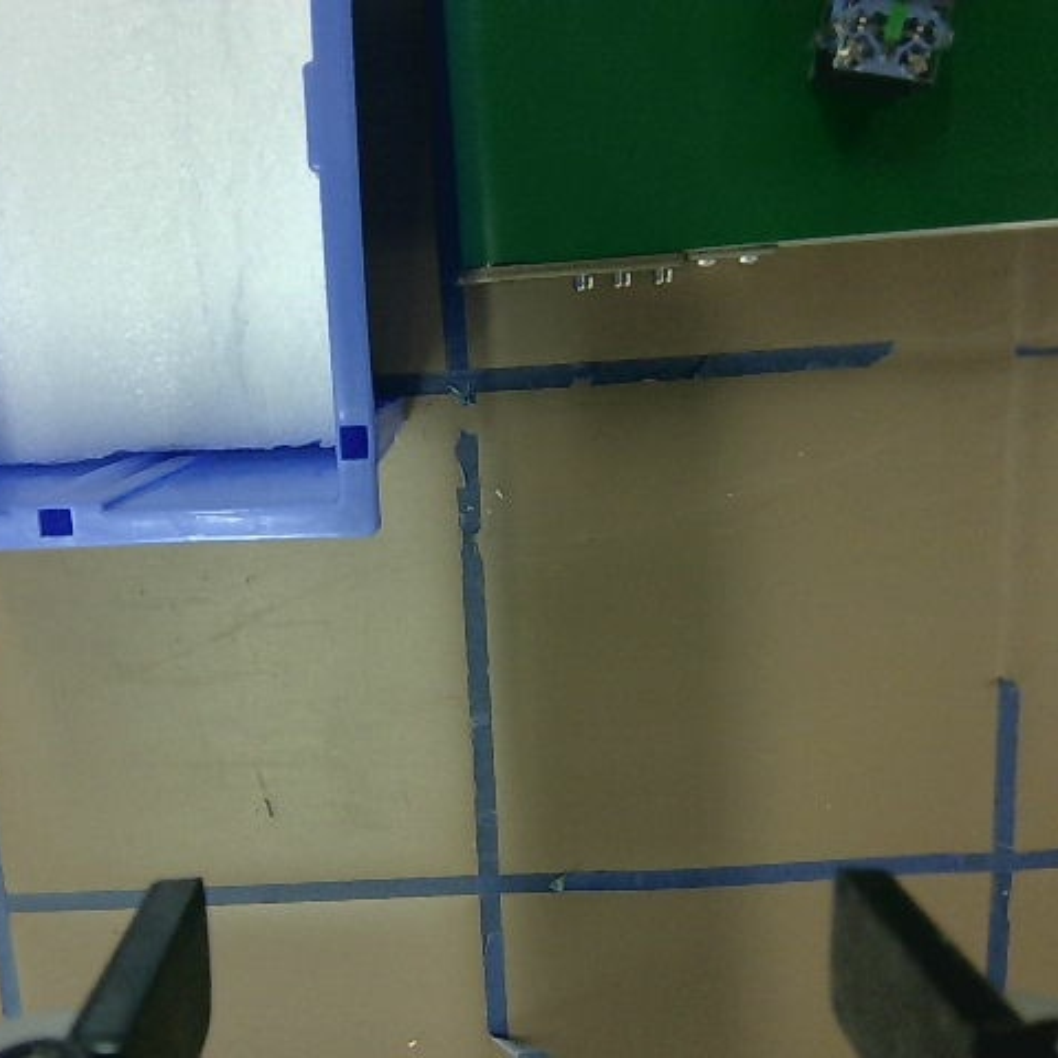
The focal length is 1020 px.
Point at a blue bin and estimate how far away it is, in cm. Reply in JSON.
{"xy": [54, 523], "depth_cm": 31.9}
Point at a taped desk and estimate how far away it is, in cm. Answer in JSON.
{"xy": [715, 616], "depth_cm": 46.1}
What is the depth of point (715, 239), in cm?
36.0
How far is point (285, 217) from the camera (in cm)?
40.2
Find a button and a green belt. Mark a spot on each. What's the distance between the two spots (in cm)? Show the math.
Button: at (880, 38), depth ≈ 34.5 cm
Green belt: at (668, 131), depth ≈ 35.4 cm
Gap across the image ≈ 7.5 cm
Depth gap = 35.4 - 34.5 = 0.9 cm
Distance = √(gap across the image² + depth gap²) = √(7.5² + 0.9²) = 7.6 cm
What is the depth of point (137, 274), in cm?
40.8
